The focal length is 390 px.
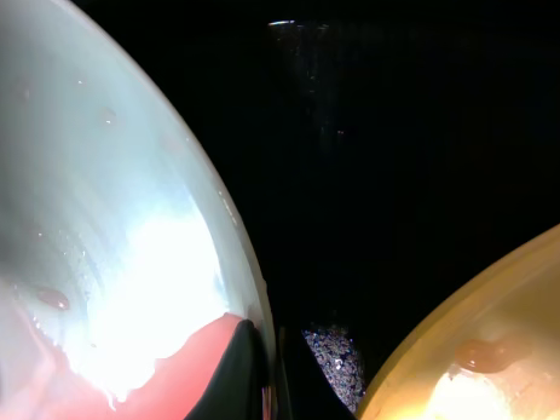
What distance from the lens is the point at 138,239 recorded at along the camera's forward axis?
0.10 m

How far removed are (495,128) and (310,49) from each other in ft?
0.14

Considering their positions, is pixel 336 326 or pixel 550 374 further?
pixel 336 326

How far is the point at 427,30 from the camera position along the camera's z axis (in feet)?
0.26

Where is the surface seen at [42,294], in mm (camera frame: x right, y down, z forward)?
(-71, 25, 114)

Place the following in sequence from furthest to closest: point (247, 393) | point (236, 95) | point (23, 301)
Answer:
point (23, 301) > point (236, 95) > point (247, 393)

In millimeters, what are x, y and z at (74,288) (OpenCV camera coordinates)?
(-60, 23, 111)

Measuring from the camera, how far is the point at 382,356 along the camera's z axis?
9.8 centimetres

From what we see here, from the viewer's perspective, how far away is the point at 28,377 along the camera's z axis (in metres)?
0.12

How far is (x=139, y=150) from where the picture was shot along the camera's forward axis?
96 mm

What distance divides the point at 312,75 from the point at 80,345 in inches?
3.95

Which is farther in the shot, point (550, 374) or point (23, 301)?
point (23, 301)

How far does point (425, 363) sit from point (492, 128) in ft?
0.17

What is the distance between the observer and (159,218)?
0.10 m

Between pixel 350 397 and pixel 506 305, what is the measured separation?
0.152 feet

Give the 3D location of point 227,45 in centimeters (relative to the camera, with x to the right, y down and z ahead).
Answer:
(-1.2, -3.8, 9.0)

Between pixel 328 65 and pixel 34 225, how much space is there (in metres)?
0.09

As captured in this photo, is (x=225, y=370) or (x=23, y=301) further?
(x=23, y=301)

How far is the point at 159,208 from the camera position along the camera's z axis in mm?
99

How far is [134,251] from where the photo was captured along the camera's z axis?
10.3cm

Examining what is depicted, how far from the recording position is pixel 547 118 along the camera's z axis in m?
0.08

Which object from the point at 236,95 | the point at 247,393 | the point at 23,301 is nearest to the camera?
the point at 247,393

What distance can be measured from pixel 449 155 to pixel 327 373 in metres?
0.06
